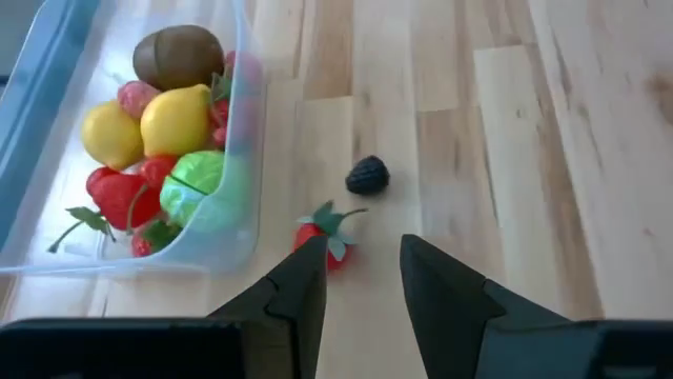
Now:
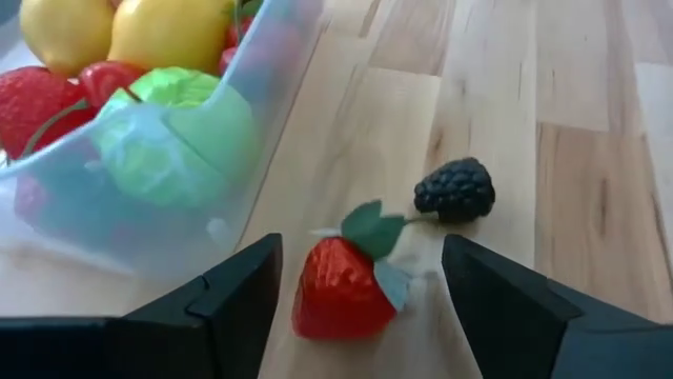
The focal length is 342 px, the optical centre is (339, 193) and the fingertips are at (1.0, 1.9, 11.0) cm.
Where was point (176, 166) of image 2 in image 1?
[214, 210]
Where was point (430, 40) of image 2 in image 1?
[341, 69]
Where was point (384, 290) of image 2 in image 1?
[333, 253]
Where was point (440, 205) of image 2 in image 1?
[359, 189]
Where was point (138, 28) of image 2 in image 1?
[157, 131]
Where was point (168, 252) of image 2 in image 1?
[222, 254]
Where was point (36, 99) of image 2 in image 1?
[119, 193]
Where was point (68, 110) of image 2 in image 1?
[139, 193]
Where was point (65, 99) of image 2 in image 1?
[134, 187]
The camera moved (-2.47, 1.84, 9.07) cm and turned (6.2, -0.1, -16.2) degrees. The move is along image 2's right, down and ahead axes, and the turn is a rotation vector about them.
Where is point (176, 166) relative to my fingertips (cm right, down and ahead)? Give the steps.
Match in image 1: (214, 210)
Lens distortion: small
Corrected for the turn = (214, 210) rotated by (-6.2, 0.1, 16.2) degrees = (209, 211)
Disparity in y = 211 − 166 = 45 px
Pixels from centre = 211 − 193 = 18 px
Depth = (focal length × move down − pixels from centre × move ahead) ÷ disparity = (342 × 1.84 − 18 × 9.07) ÷ 45 = (629.28 − 163.26) ÷ 45 = 466.02 ÷ 45 = 10.4 cm
Right of the camera = (x − centre x) × depth ÷ focal length = (176 − 339) × 10.4 ÷ 342 = -5.0 cm
Down from the camera = (y − centre y) × depth ÷ focal length = (166 − 193) × 10.4 ÷ 342 = -0.8 cm
Offset = (right, down, depth) − fingertips = (-5.0, -0.8, 10.4) − (1.0, 1.9, 11.0) = (-6.0, -2.7, -0.6) cm
Between the fingers? no
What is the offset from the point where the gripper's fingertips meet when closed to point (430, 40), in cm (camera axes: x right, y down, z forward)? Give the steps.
Match in image 1: (341, 69)
Lens distortion: small
Corrected for the turn = (341, 69) rotated by (-6.2, 0.1, 16.2) degrees = (370, 114)
Disparity in y = 114 − 40 = 74 px
Pixels from centre = 114 − 193 = -79 px
Depth = (focal length × move down − pixels from centre × move ahead) ÷ disparity = (342 × 1.84 − (-79) × 9.07) ÷ 74 = (629.28 − (-716.53)) ÷ 74 = 1345.81 ÷ 74 = 18.2 cm
Right of the camera = (x − centre x) × depth ÷ focal length = (430 − 339) × 18.2 ÷ 342 = 4.8 cm
Down from the camera = (y − centre y) × depth ÷ focal length = (40 − 193) × 18.2 ÷ 342 = -8.1 cm
Offset = (right, down, depth) − fingertips = (4.8, -8.1, 18.2) − (1.0, 1.9, 11.0) = (3.8, -10.0, 7.2) cm
Between the fingers? no
